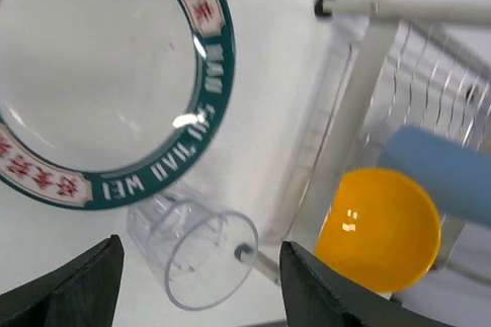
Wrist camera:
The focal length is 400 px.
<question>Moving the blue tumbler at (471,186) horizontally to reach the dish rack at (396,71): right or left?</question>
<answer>Left.</answer>
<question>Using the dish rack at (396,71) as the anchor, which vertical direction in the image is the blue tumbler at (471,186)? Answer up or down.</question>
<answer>Down.</answer>
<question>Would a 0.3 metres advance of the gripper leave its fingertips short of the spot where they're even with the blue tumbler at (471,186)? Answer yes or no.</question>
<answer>No.</answer>
